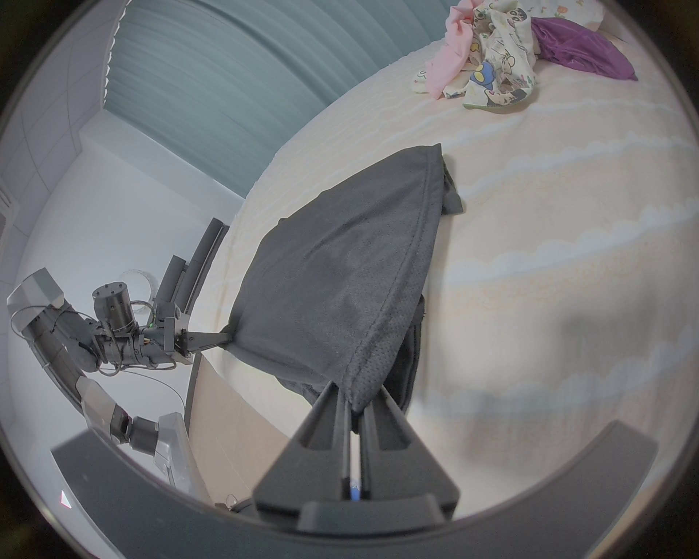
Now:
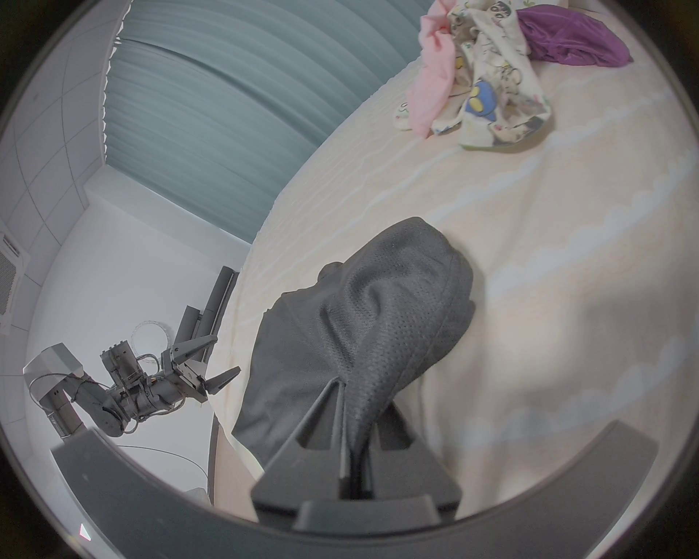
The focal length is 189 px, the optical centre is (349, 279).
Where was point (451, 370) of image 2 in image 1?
[445, 230]
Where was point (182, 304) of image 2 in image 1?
[169, 254]
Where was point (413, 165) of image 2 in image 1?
[424, 116]
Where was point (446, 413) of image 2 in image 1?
[442, 258]
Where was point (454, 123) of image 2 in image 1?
[462, 91]
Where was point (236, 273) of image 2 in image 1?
[226, 227]
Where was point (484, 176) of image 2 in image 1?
[477, 124]
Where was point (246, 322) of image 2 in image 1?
[243, 255]
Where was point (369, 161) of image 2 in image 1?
[384, 114]
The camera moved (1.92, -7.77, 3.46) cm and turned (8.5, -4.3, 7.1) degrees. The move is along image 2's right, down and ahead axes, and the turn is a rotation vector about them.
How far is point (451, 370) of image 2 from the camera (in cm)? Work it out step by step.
In image 1: (445, 230)
Lens distortion: too large to triangulate
Estimated depth ≈ 9.3 cm
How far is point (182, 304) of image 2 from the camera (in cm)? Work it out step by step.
In image 1: (169, 254)
Lens distortion: too large to triangulate
Estimated depth ≈ 179.7 cm
